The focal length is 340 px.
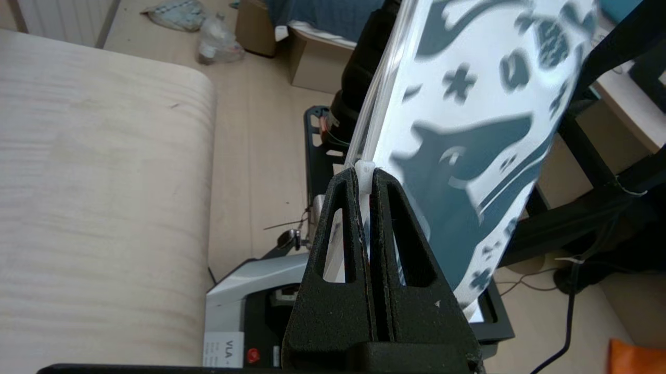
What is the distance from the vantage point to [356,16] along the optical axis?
132.1 centimetres

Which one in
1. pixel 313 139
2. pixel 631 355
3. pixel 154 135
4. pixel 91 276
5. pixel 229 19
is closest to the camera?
pixel 91 276

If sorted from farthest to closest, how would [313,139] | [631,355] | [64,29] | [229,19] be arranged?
[229,19] → [631,355] → [64,29] → [313,139]

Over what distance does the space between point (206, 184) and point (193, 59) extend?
1.38m

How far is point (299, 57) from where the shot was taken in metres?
1.53

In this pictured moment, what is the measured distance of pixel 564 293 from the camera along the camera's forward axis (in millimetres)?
1539

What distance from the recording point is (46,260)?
241 millimetres

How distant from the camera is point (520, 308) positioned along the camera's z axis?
4.560 ft

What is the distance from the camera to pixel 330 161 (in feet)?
2.05

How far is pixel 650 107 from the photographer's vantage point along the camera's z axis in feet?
3.33

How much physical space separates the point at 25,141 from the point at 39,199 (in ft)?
0.20

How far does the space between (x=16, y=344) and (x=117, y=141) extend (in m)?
0.18

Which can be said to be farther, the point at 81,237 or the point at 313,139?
the point at 313,139

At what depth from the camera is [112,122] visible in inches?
12.70

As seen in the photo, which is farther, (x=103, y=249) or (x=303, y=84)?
(x=303, y=84)

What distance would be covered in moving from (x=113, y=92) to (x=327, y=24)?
3.768 feet

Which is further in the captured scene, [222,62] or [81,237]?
[222,62]

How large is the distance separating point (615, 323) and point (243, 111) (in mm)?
1909

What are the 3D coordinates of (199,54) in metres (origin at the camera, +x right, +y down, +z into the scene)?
(-0.598, -0.607, 1.486)

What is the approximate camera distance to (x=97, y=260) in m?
0.25

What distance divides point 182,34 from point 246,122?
22.46 inches

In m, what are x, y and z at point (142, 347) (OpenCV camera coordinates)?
(-0.134, 0.108, 0.234)

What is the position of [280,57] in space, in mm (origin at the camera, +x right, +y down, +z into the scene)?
(-283, -690, 1736)
